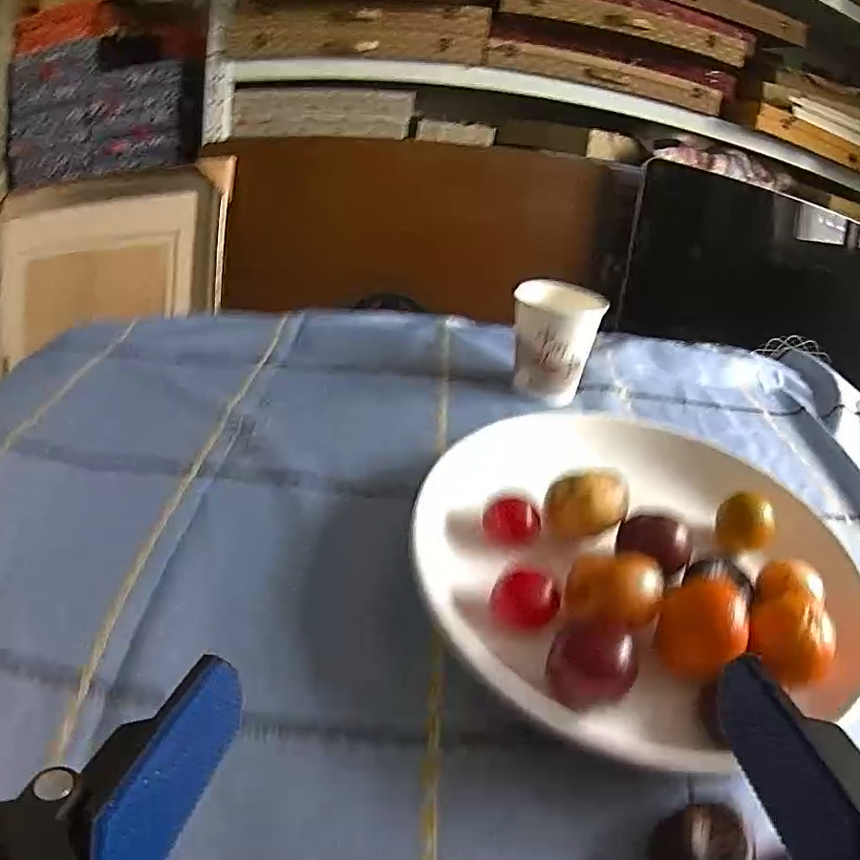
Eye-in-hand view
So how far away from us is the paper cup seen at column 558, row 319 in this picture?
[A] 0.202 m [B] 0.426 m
B

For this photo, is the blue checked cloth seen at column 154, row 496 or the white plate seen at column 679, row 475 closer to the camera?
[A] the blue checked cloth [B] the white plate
A

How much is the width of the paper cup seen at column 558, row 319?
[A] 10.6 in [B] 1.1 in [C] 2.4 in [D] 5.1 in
C

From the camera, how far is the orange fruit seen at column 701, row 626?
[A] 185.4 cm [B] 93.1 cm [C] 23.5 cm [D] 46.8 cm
C

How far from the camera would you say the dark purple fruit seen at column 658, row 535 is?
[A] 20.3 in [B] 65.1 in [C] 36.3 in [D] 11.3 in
D

